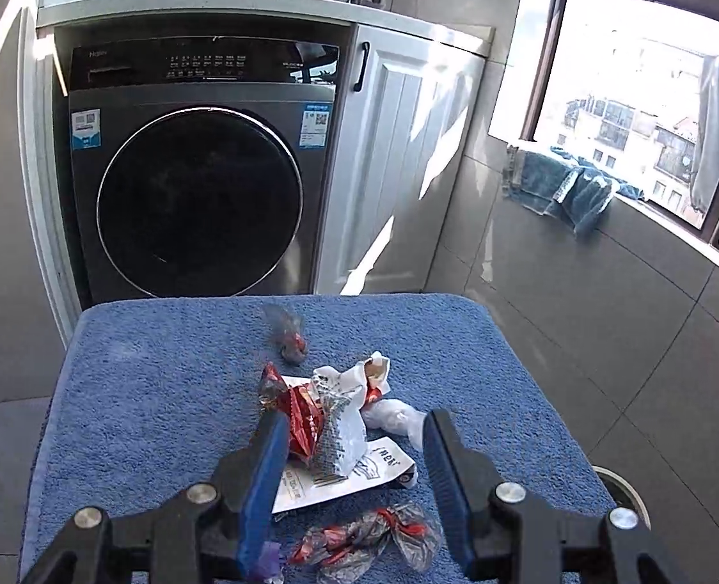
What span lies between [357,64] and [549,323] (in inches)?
30.39

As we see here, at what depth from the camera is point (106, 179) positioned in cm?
67.0

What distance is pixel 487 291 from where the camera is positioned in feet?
3.55

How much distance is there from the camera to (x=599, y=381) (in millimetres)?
759

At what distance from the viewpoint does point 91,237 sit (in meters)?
0.73

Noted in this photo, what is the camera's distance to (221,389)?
387mm

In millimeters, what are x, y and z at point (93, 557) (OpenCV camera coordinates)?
(-51, 50, 49)

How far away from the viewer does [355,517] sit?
0.29 m

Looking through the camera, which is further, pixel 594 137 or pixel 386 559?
pixel 594 137

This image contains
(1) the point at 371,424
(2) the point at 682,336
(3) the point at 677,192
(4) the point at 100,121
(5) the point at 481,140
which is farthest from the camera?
(5) the point at 481,140

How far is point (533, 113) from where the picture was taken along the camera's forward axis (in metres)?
0.99

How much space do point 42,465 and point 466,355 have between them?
51.4 centimetres

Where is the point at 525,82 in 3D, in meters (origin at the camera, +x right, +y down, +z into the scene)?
(0.470, -0.602, 0.933)

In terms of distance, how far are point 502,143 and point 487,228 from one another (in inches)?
9.64

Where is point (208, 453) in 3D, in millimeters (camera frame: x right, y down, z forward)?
(-139, 147, 321)

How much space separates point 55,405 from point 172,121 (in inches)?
23.25

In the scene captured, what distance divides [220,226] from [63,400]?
1.944 ft

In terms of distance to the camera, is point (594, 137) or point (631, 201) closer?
point (631, 201)

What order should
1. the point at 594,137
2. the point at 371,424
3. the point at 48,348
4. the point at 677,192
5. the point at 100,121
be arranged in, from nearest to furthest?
the point at 371,424
the point at 100,121
the point at 677,192
the point at 48,348
the point at 594,137

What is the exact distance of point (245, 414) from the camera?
367 millimetres

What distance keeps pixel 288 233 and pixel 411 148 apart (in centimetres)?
40.6

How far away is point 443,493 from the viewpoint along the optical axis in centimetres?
8.6
